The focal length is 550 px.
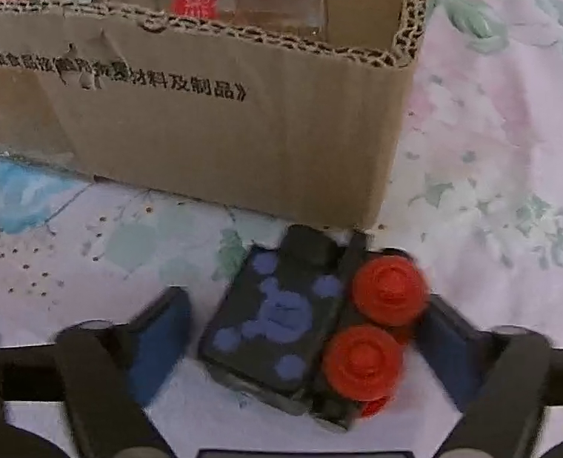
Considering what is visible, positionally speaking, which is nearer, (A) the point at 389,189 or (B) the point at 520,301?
(B) the point at 520,301

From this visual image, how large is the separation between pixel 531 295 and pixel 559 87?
3.86 inches

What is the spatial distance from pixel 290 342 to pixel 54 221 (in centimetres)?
10.2

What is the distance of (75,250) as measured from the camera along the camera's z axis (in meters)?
0.177

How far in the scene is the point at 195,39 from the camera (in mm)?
112

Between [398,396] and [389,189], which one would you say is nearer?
[398,396]

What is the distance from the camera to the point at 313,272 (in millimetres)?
134

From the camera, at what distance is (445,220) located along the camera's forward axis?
0.587 feet

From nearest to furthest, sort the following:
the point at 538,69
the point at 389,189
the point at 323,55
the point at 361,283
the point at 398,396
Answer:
the point at 323,55 → the point at 361,283 → the point at 398,396 → the point at 389,189 → the point at 538,69

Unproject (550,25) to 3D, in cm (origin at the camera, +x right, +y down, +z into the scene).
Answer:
(12.6, -9.3, 22.4)

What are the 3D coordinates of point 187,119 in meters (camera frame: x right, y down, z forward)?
(-0.024, -0.027, 0.137)

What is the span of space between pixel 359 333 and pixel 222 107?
0.062m

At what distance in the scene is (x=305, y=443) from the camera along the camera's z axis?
0.148 meters

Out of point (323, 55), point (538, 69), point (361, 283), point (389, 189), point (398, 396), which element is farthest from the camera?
point (538, 69)

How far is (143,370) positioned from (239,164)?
64 mm

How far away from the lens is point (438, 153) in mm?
191

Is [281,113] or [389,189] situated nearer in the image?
[281,113]

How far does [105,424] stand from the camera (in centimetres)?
6.7

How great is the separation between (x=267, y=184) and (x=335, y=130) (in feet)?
0.112

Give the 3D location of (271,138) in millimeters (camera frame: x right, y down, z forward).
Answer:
(-3, -22, 136)

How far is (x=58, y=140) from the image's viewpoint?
0.163 metres

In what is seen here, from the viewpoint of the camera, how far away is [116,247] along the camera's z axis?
176mm
